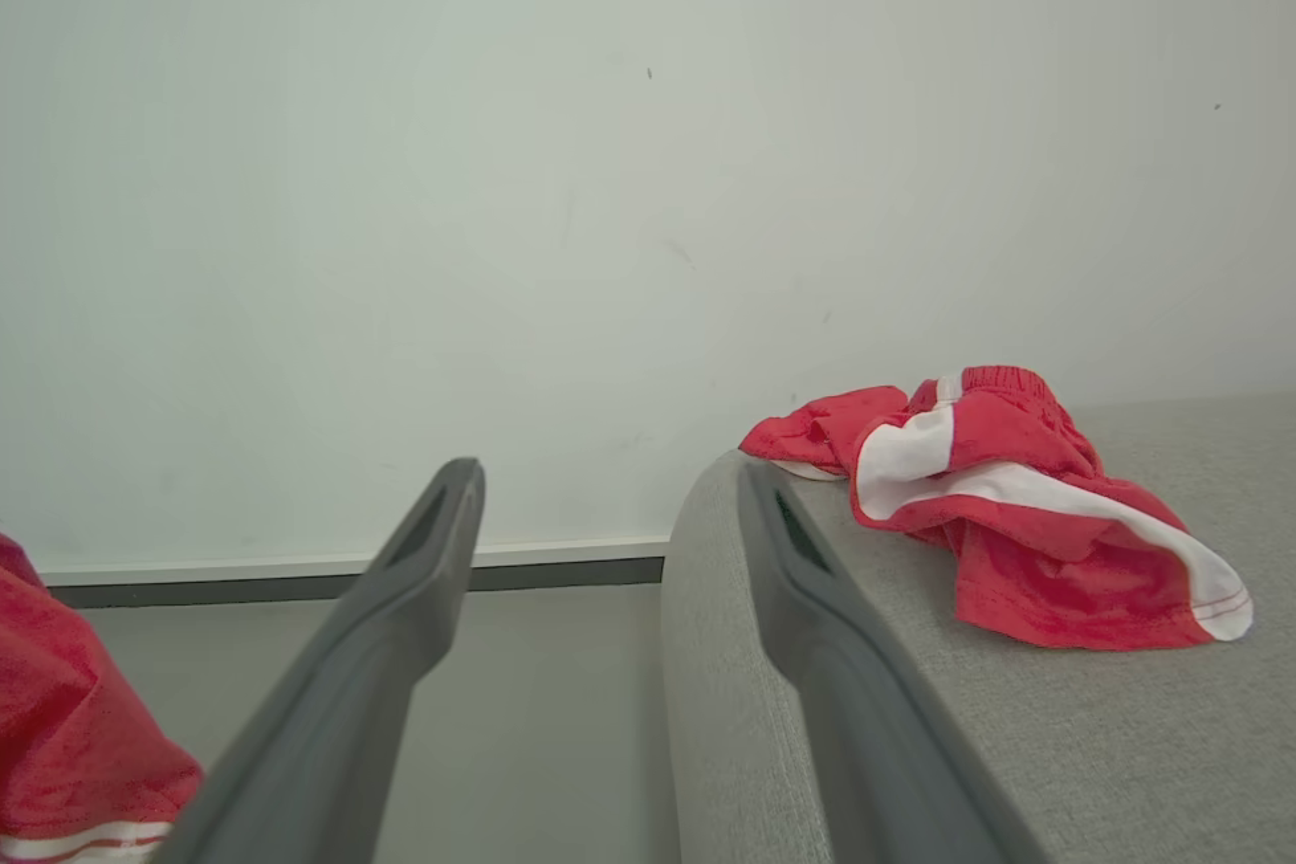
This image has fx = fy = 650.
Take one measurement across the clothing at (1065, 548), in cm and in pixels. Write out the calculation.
Actual span ≈ 22.2 cm
Edges: (862, 391), (1190, 645)
Apparent span = sqrt((1190 - 862)^2 + (645 - 391)^2) = 415 px
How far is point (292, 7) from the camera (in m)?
0.570
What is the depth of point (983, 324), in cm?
70.4
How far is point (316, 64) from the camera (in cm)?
59.1
